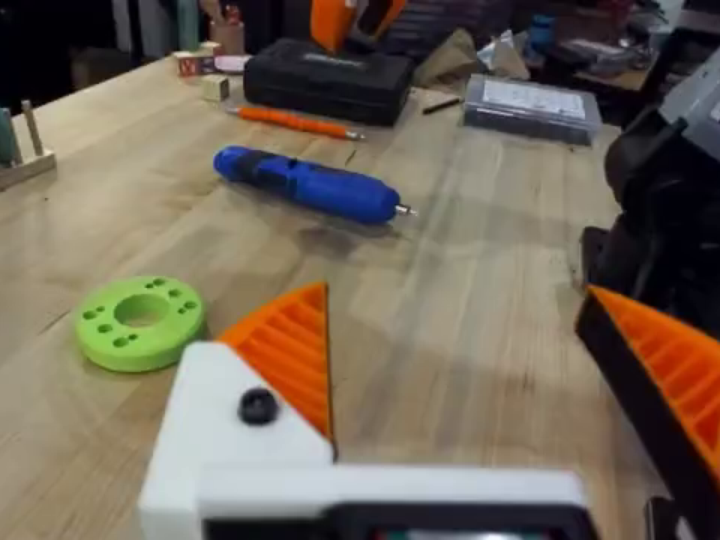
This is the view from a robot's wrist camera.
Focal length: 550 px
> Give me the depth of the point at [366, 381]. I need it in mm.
383 millimetres.
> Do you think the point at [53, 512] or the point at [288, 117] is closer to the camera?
The point at [53, 512].
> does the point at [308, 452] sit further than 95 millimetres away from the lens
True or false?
True.
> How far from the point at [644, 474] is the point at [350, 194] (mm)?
334 millimetres.
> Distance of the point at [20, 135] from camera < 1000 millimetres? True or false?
True.
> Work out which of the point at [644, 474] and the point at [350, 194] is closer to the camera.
The point at [644, 474].
